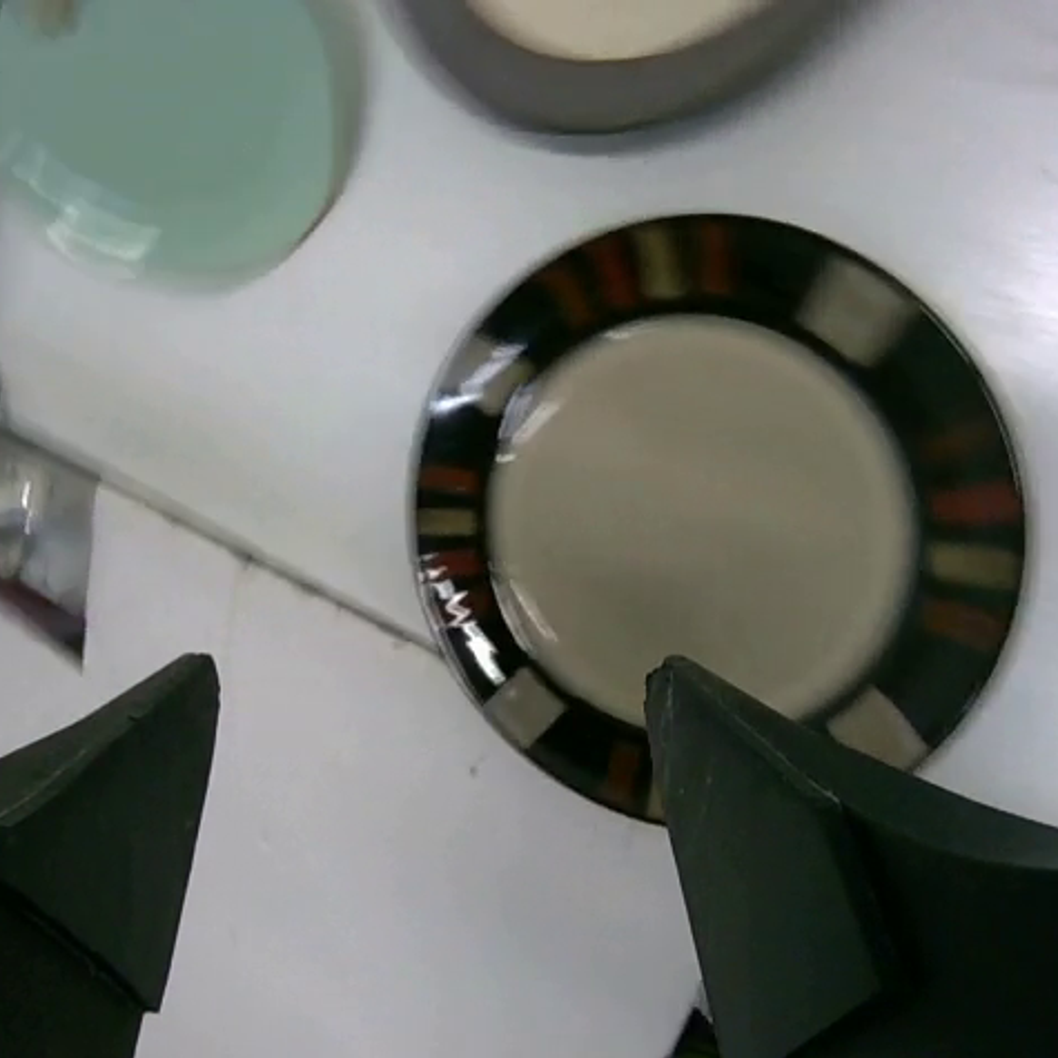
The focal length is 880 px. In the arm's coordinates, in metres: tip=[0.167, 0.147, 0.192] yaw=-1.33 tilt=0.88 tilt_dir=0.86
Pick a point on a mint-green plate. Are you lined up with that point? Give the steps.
Mint-green plate: pixel (165, 132)
Spot straight below the gripper: (756, 524)
Gap right in the image ≈ -0.303 m
Gap up in the image ≈ 0.177 m
Image right, in the arm's axes = (cos(yaw), sin(yaw)) = (cos(-1.33), sin(-1.33)) = (0.238, -0.971)
Image up, in the arm's axes = (-sin(yaw), cos(yaw)) = (0.971, 0.238)
Move = gap right × image right + gap up × image up = -0.303 × (0.238, -0.971) + 0.177 × (0.971, 0.238) = (0.100, 0.336) m
New position = tip + move = (0.167, 0.147) + (0.100, 0.336) = (0.267, 0.483) m
Length of the move = √(0.100² + 0.336²) = 0.351 m
Lined up (within 0.02 m)? 0.351 ≥ 0.02, so no
